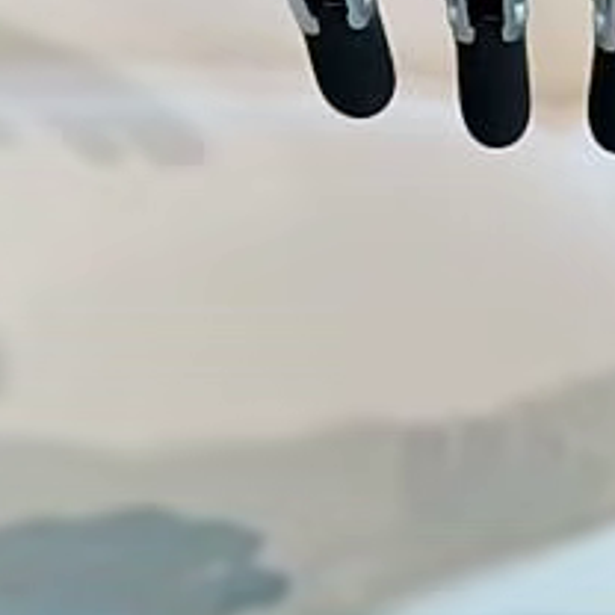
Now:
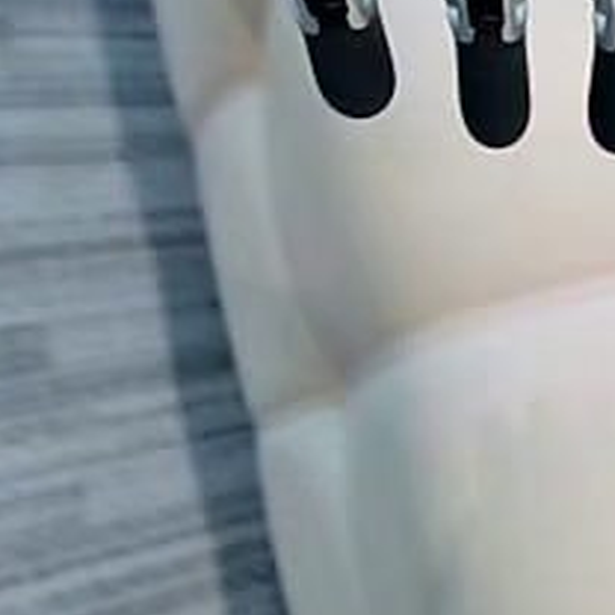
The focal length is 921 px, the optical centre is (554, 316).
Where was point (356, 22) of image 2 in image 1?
on the gripper
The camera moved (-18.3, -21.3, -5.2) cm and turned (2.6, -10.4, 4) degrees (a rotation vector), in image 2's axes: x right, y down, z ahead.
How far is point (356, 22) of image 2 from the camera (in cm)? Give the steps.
In image 1: it moves with the camera, so can't triangulate
Depth ≈ 15.2 cm
